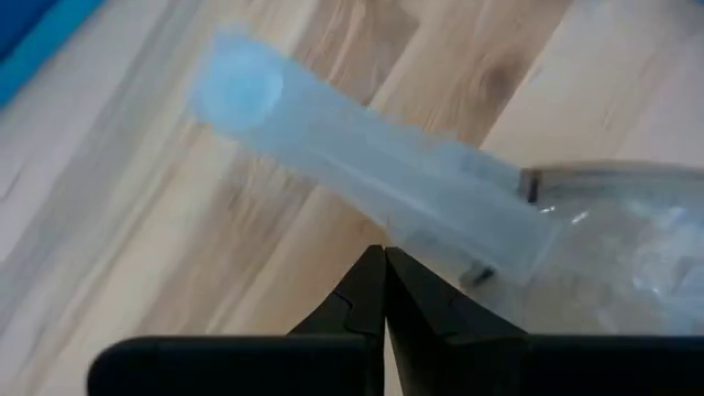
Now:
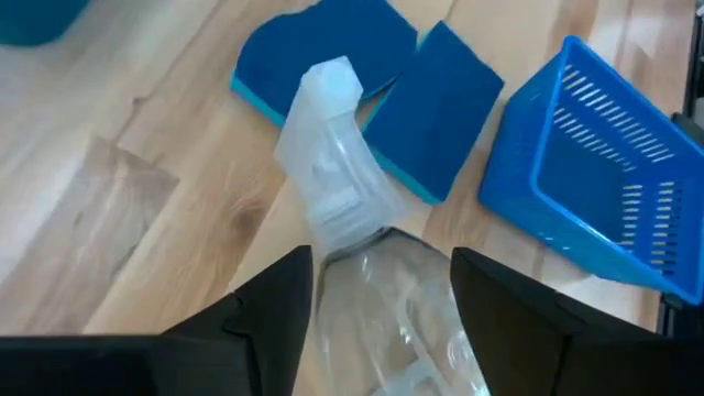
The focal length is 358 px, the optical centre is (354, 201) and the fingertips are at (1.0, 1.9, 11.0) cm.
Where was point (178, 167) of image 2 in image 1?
[420, 4]
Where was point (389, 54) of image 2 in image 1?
out of view
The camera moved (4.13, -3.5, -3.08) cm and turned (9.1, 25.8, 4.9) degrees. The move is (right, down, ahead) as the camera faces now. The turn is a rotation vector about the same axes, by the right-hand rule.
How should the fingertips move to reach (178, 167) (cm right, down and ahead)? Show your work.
Same point in image 1: (420, 4)
Lens distortion: small
Without the rotation = (420, 4) rotated by (-9.1, -25.8, -4.9) degrees = (242, 71)
Shift in y = 71 − 167 = -96 px
Pixels from centre = 71 − 201 = -130 px
Depth = (focal length × move down − pixels from centre × move ahead) ÷ shift = (358 × (-3.5) − (-130) × (-3.08)) ÷ (-96) = (-1253 − 400.4) ÷ (-96) = -1653.4 ÷ (-96) = 17.2 cm
Right of the camera = (x − centre x) × depth ÷ focal length = (178 − 354) × 17.2 ÷ 358 = -8.5 cm
Down from the camera = (y − centre y) × depth ÷ focal length = (167 − 201) × 17.2 ÷ 358 = -1.6 cm
From the fingertips = (right, down, depth) − fingertips = (-8.5, -1.6, 17.2) − (1.0, 1.9, 11.0) = (-9.5, -3.5, 6.2) cm
Would the fingertips close on that exact spot? no
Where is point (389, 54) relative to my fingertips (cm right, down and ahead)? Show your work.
Same point in image 1: out of view, so can't triangulate
Estimated depth ≈ 22.0 cm
Right of the camera = (x − centre x) × depth ÷ focal length = (389 − 354) × 22.0 ÷ 358 = 2.2 cm
Down from the camera = (y − centre y) × depth ÷ focal length = (54 − 201) × 22.0 ÷ 358 = -9.0 cm
From the fingertips = (right, down, depth) − fingertips = (2.2, -9.0, 22.0) − (1.0, 1.9, 11.0) = (1.2, -10.9, 11.0) cm
Would the fingertips close on that exact spot? no
